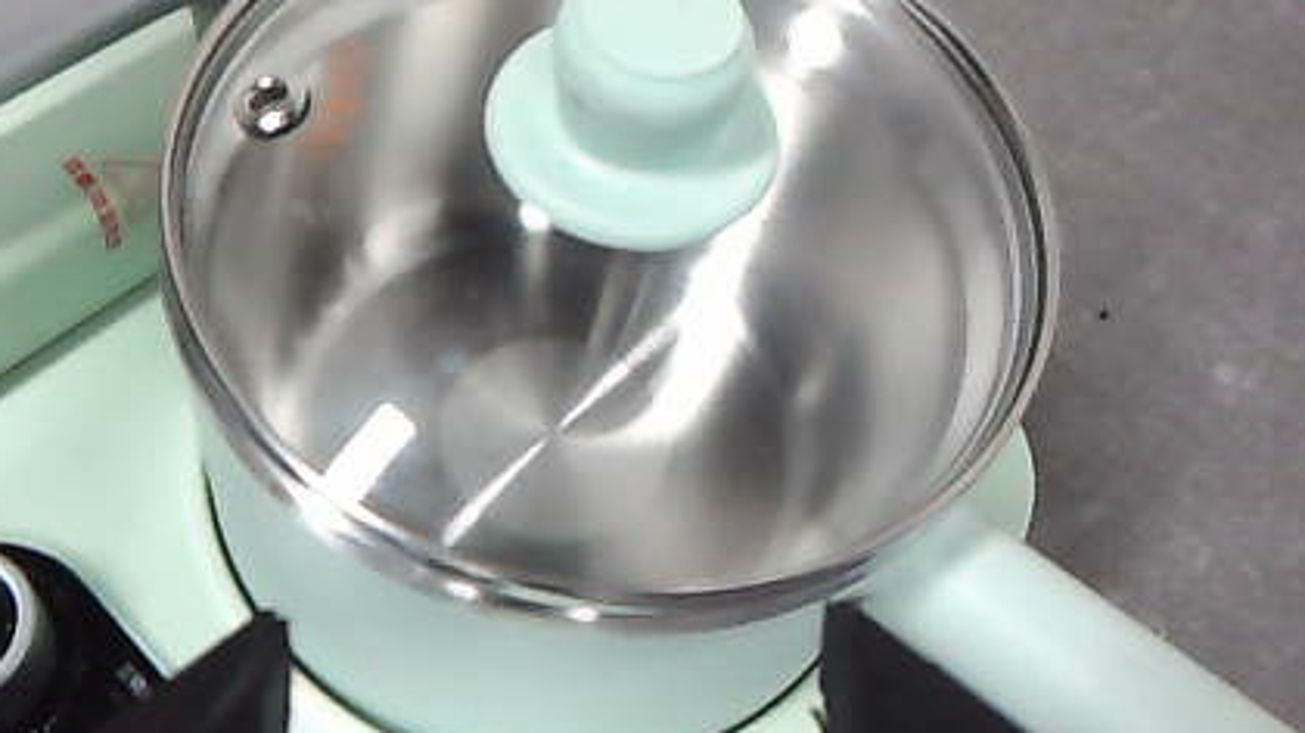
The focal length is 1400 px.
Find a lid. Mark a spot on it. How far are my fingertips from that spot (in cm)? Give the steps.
Where the fingertips would meet: at (564, 655), depth: about 12.3 cm
Lid: at (607, 200), depth: about 22.1 cm
Ahead = object depth - fingertip depth = 22.1 - 12.3 = 9.8 cm
Right of the fingertips: about 0.8 cm
Down from the fingertips: about -4.9 cm
Straight-line distance = sqrt(ahead^2 + right^2 + down^2) = sqrt(9.8^2 + 0.8^2 + (-4.9)^2) = 11.0 cm
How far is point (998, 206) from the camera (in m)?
0.255
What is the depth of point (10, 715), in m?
0.267
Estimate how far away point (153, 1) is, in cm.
28.8
